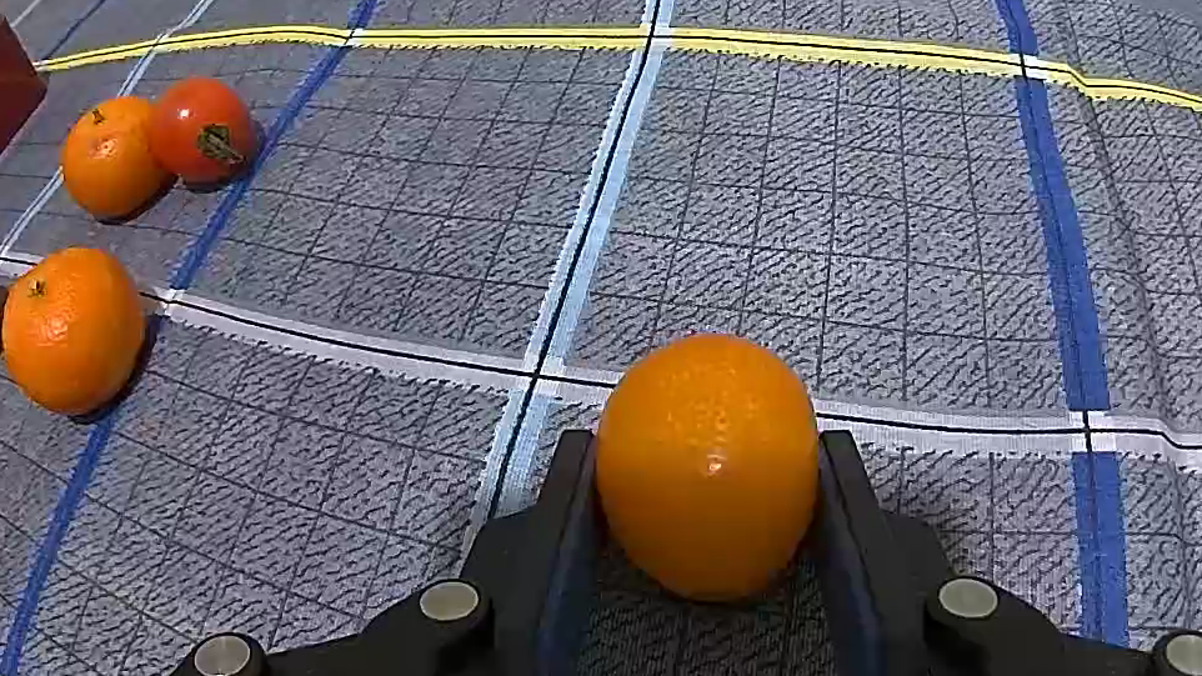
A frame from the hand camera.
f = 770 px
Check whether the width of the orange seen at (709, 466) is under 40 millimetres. Yes.
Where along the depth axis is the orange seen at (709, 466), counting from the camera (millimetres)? Approximately 97 millimetres.
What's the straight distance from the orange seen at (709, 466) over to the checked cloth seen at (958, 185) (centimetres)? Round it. Approximately 10 centimetres.
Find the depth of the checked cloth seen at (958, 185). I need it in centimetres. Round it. Approximately 17 centimetres.
